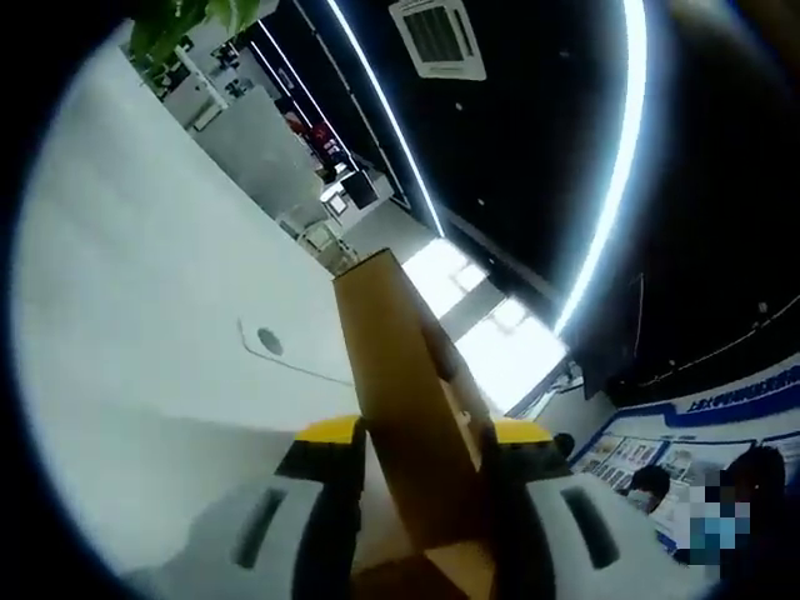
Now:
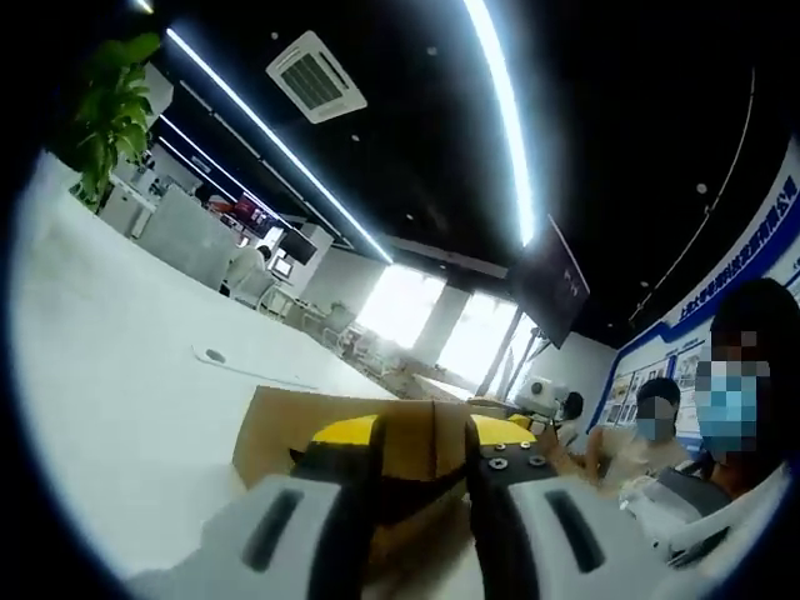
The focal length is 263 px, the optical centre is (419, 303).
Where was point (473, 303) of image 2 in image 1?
[504, 306]
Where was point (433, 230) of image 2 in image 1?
[497, 222]
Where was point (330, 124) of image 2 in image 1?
[438, 84]
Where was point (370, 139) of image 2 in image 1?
[474, 113]
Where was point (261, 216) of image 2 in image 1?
[334, 148]
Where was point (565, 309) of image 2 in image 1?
[603, 352]
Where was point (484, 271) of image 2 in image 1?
[530, 282]
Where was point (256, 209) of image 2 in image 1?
[331, 139]
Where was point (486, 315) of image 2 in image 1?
[512, 323]
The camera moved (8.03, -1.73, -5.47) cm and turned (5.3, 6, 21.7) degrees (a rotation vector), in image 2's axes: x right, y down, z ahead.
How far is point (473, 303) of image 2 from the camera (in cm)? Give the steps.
Match in image 1: (504, 306)
Lens distortion: small
Corrected for the turn = (504, 306) rotated by (-5.3, -6, -21.7) degrees = (475, 304)
Disparity in x = 475 - 473 = 2 px, too small to triangulate
Estimated depth ≈ 498.0 cm
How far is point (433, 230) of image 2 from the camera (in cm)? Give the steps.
Match in image 1: (497, 222)
Lens distortion: small
Corrected for the turn = (497, 222) rotated by (-5.3, -6, -21.7) degrees = (438, 232)
Disparity in x = 438 - 433 = 5 px, too small to triangulate
Estimated depth ≈ 403.3 cm
